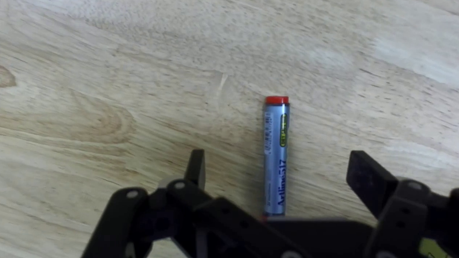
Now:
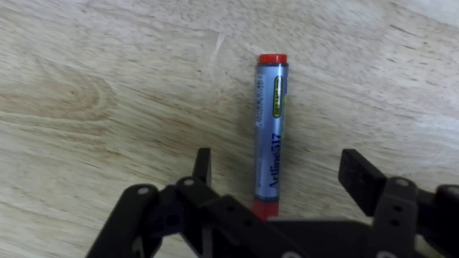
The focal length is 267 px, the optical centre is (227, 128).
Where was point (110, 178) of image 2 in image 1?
hidden
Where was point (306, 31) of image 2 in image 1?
[293, 73]
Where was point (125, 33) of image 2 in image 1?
[147, 72]
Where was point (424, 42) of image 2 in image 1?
[387, 82]
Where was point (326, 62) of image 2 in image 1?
[310, 97]
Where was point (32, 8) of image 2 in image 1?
[72, 52]
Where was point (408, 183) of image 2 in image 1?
on the gripper
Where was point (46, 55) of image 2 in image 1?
[80, 89]
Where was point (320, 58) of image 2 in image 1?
[304, 93]
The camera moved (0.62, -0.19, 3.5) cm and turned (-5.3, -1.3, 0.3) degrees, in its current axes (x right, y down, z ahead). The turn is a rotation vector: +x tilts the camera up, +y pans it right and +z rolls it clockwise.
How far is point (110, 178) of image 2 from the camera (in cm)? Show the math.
Same point in image 1: hidden, so can't triangulate
Depth ≈ 18.8 cm
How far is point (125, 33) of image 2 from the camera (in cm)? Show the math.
Same point in image 1: (147, 72)
Lens distortion: small
With the camera's turn undone = (147, 72) rotated by (5.3, 1.3, -0.3) degrees = (151, 47)
Parallax in x = 151 - 125 = 26 px
Pixels from centre = 151 - 227 = -76 px
Depth = (focal length · move right - pixels from centre · move ahead) / parallax = (267 · 0.62 - (-76) · 3.5) / 26 = (165.54 - (-266)) / 26 = 431.54 / 26 = 16.6 cm
